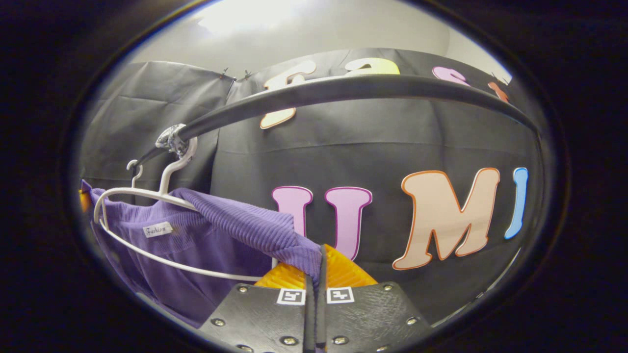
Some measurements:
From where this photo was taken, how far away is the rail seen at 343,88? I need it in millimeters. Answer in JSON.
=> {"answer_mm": 74}
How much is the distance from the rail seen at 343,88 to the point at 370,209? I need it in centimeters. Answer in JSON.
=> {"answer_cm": 35.9}
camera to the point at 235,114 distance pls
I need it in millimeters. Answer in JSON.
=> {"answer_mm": 92}
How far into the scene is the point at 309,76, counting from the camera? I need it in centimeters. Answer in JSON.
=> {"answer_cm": 52.1}
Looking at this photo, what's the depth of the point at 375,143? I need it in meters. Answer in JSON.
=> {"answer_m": 0.389}
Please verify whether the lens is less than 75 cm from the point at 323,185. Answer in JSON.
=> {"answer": true}
